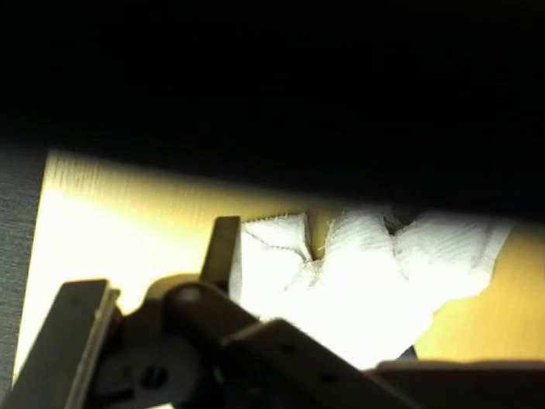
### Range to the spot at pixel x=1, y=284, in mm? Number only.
1356

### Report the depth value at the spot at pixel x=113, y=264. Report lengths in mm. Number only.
512

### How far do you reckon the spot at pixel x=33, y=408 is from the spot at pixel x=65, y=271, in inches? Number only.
17.9

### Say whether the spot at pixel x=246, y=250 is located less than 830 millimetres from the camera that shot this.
Yes.

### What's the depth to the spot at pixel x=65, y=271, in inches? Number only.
20.3

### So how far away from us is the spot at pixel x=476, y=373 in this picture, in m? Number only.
0.094

